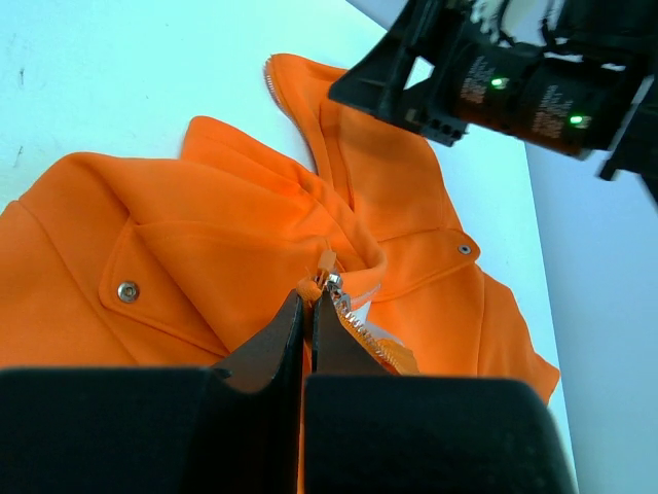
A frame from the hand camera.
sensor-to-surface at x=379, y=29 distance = 54.8 centimetres
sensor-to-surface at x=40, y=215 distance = 21.5 centimetres
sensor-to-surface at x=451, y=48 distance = 28.0 centimetres
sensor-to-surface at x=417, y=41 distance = 28.5 centimetres
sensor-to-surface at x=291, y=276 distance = 27.4 centimetres
